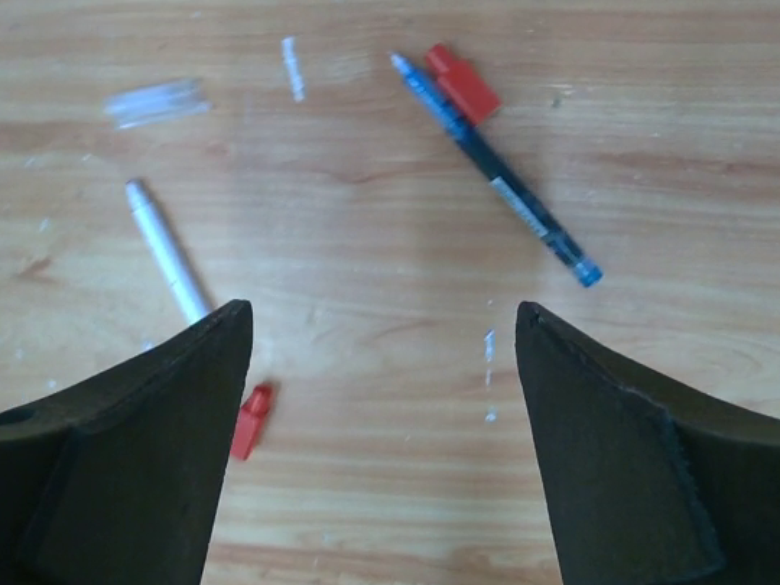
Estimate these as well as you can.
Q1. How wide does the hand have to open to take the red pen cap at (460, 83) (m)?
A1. About 0.013m, judging by the image.

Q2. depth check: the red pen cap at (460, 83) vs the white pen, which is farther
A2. The white pen.

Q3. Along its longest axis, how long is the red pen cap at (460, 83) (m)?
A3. My estimate is 0.033m.

